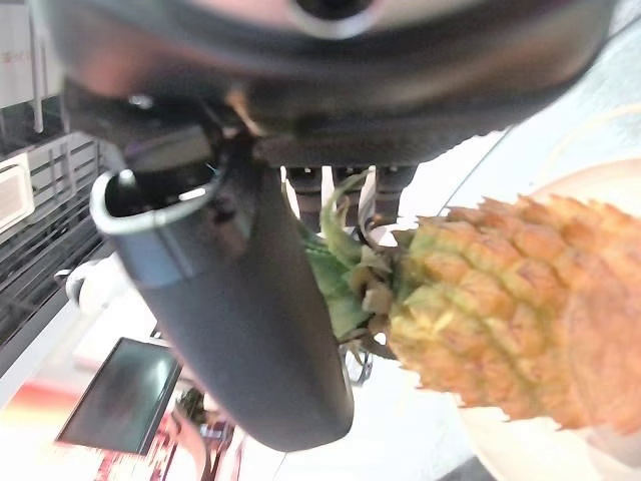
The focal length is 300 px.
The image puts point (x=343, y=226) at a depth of 12.2 cm.
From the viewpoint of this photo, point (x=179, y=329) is 6.6 cm away.
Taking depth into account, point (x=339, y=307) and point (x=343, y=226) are 3.3 cm apart.
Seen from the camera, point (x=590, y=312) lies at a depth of 8.7 cm.
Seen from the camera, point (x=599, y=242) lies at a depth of 9.2 cm.
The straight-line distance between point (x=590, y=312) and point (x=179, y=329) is 11.2 cm.
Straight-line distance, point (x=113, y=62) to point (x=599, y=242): 12.9 cm.
